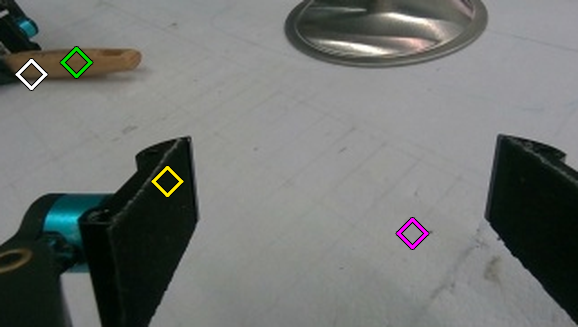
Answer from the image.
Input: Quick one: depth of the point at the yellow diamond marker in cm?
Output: 8.5 centimetres
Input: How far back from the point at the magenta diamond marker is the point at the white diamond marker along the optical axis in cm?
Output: 14.0 centimetres
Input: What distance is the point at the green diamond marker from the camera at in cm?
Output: 27.6 centimetres
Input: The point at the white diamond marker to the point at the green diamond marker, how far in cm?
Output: 4.7 centimetres
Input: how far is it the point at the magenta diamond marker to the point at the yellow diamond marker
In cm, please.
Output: 10.3 centimetres
